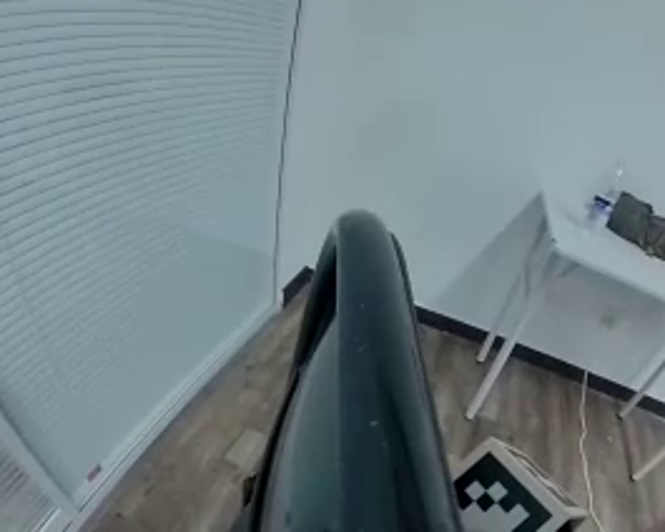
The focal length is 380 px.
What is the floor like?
Brown wood-look planks
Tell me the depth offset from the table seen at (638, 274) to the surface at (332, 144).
~0.75m.
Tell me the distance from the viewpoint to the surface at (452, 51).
~1.25m.
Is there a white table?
Yes, a white table stands on the right.
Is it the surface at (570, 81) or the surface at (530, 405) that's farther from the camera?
The surface at (530, 405).
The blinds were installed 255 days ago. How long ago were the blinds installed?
The blinds were installed 255 days ago.
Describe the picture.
A dark, curved, glossy object rises in the center of a room with a blind-covered glass panel on the left, a white table on the right, and a box with a black-and-white pattern on the floor.
